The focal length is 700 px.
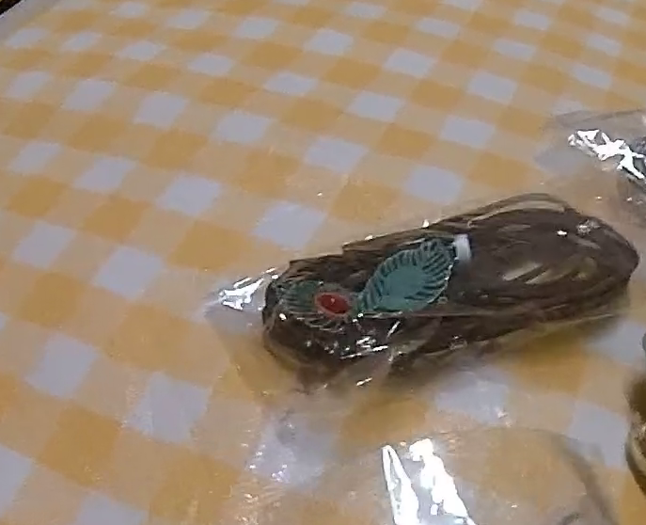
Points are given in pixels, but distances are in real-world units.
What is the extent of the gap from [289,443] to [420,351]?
4.5 centimetres

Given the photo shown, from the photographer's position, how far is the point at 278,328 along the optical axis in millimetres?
197

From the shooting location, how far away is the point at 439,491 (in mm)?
159

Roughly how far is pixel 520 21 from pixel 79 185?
0.232 m

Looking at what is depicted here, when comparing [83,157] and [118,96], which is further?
[118,96]

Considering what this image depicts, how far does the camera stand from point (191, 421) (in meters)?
0.187

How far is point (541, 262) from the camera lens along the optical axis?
210 millimetres

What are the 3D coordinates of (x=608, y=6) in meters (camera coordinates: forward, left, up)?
(0.373, -0.155, 0.161)

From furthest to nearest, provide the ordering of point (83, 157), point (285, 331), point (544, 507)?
point (83, 157) → point (285, 331) → point (544, 507)

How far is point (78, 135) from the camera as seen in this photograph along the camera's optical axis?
27.9 centimetres

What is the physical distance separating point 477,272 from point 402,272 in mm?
22

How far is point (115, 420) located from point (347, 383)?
0.218 ft

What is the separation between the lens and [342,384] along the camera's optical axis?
194 millimetres

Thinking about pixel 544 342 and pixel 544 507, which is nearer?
pixel 544 507

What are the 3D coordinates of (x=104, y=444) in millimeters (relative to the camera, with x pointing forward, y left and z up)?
(183, 61, -46)

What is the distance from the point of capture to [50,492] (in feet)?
0.570

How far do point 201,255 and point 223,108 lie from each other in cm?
8.3

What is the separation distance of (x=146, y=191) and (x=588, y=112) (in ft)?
0.612

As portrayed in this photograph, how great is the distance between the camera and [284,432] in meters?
0.185

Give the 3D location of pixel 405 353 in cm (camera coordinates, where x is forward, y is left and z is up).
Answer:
(19.2, -2.3, -2.5)

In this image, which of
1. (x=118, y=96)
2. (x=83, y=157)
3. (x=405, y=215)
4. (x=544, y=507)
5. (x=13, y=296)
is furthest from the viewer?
(x=118, y=96)

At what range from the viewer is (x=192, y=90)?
0.974 feet
